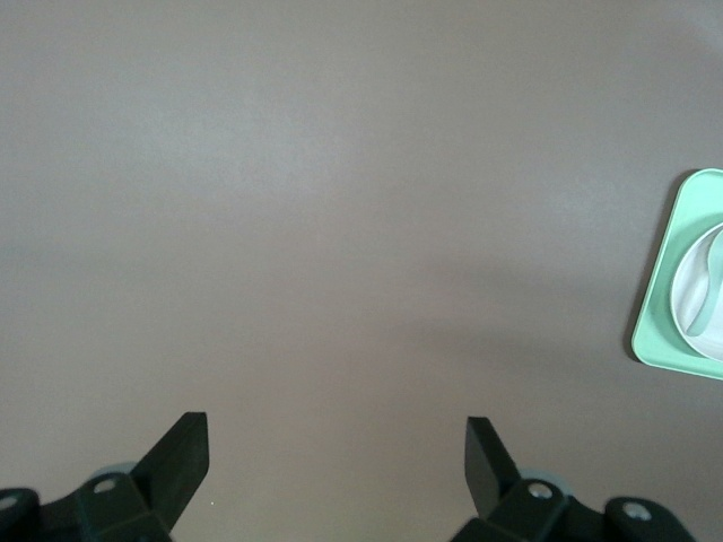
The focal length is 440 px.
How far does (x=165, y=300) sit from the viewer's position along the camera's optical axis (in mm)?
606

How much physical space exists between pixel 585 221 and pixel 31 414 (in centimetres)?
83.2

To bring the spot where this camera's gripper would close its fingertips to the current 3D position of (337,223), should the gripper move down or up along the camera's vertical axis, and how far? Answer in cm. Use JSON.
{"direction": "up", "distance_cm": 13.2}

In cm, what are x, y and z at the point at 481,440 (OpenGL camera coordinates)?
(3.5, -5.0, -13.2)

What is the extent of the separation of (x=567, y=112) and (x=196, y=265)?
527 mm

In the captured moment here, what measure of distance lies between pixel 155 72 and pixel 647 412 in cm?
81.0

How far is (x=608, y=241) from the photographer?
0.576 metres

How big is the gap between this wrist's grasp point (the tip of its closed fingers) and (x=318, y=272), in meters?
0.437

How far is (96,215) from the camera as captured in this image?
1.934ft

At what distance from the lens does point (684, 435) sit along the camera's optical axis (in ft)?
2.022

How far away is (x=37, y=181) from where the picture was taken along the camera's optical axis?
58.4 cm

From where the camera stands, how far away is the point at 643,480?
629mm

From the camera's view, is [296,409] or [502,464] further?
[296,409]

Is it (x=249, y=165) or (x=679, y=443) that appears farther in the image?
(x=679, y=443)

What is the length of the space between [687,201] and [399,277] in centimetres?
38.3

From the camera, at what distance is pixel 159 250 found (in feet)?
1.951

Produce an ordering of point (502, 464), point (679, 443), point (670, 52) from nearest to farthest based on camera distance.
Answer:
point (502, 464) → point (670, 52) → point (679, 443)

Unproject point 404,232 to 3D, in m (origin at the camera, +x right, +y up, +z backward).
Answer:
(0.053, 0.058, -0.581)

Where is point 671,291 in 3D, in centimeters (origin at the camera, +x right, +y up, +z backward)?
(40.1, -2.1, -56.8)

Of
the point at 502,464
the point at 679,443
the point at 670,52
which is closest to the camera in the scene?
the point at 502,464

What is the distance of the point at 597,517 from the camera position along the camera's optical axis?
10.2cm

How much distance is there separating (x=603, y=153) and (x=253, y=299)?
0.500 meters

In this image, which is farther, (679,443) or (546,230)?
(679,443)

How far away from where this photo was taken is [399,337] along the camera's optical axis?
60.5 cm

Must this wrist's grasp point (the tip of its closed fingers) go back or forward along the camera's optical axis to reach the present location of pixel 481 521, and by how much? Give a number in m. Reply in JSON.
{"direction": "back", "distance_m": 0.076}

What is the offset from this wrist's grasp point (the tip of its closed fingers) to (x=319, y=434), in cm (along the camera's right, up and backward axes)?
(-5.6, -16.7, -46.7)

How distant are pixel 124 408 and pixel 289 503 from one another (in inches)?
11.02
